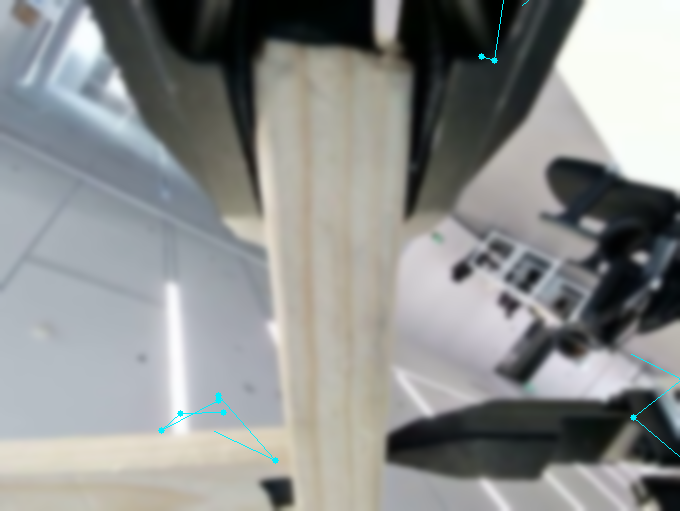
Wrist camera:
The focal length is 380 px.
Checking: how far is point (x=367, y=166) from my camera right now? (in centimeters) 6.3 centimetres
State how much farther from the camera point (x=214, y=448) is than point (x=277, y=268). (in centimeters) 6.6 centimetres
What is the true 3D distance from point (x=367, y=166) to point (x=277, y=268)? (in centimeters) 2.5 centimetres
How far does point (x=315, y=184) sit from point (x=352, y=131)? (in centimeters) 1.0 centimetres
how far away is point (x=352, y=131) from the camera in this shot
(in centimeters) 6.2 centimetres
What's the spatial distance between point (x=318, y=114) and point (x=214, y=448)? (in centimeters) 12.5 centimetres
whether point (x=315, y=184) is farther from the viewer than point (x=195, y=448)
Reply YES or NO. NO
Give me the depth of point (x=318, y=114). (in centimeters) 6.1 centimetres
